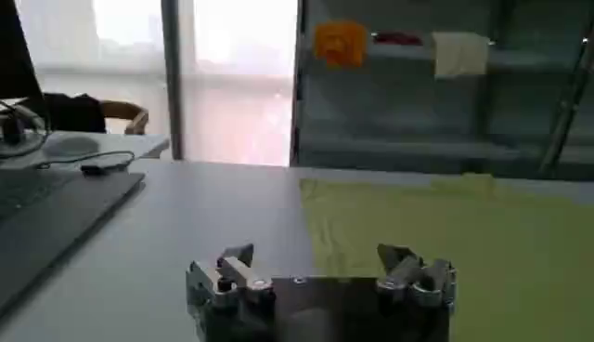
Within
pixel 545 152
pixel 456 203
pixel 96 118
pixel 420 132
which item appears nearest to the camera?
pixel 456 203

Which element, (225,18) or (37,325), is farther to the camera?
(225,18)

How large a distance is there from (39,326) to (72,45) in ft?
6.433

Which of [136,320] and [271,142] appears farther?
[271,142]

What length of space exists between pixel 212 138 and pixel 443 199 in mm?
1511

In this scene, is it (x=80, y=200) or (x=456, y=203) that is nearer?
(x=80, y=200)

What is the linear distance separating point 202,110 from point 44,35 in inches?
36.60

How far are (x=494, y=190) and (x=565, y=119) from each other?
77.6 cm

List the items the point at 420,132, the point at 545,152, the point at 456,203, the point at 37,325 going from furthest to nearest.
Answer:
the point at 420,132
the point at 545,152
the point at 456,203
the point at 37,325

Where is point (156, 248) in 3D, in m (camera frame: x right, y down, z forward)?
(-0.167, 0.087, 0.360)

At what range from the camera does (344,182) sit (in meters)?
0.603

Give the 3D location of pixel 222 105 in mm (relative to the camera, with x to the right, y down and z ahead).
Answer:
(-435, -398, 1759)

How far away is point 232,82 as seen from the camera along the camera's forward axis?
171.2 centimetres

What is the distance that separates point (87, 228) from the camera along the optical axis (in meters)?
0.369

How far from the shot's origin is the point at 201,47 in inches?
65.45

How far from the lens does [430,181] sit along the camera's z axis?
0.638 metres

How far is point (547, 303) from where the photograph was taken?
0.309 metres

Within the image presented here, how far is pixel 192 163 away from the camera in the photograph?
66.5cm

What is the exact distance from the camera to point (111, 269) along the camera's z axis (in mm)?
322

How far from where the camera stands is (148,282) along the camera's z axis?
30.5 centimetres

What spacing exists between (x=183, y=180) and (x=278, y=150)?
4.153 ft

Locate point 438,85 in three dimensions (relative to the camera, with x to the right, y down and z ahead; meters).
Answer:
(0.693, -0.438, 1.503)

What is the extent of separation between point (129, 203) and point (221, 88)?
1.382 meters
